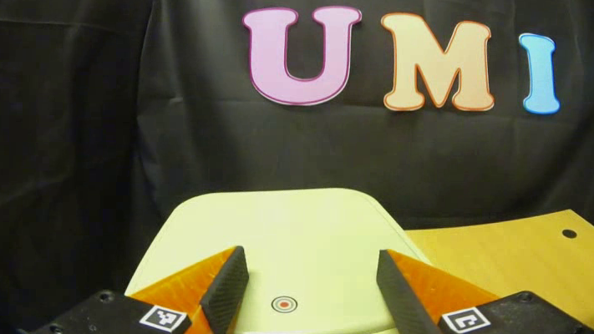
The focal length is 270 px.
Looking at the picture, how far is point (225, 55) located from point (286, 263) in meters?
0.617

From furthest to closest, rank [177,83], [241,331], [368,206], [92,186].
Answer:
1. [177,83]
2. [92,186]
3. [368,206]
4. [241,331]

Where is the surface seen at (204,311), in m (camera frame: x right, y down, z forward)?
(-0.038, 0.068, 0.088)

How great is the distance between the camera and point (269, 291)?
0.145 metres

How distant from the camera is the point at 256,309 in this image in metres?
0.131

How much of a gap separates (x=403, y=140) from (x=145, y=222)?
2.738 feet

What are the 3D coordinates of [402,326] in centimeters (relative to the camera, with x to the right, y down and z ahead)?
(4.5, 8.5, 9.3)

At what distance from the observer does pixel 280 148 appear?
679 mm

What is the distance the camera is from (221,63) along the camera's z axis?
61.8 cm

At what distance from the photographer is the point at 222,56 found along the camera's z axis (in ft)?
2.005

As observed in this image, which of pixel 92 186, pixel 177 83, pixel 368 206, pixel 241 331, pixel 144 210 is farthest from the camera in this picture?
pixel 144 210

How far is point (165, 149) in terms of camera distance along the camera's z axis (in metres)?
0.730

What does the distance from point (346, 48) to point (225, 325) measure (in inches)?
25.05

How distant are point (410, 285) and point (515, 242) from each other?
2.006 ft

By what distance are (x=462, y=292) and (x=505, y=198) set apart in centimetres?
80.9

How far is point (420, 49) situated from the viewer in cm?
54.2

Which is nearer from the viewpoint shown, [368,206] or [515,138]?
[368,206]

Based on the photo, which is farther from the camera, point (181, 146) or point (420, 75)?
point (181, 146)

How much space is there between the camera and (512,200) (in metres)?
0.644

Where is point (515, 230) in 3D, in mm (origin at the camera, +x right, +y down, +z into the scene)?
(568, 215, 507)

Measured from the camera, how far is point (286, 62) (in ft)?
1.959

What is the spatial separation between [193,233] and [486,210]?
0.828 meters

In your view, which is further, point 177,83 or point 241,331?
point 177,83
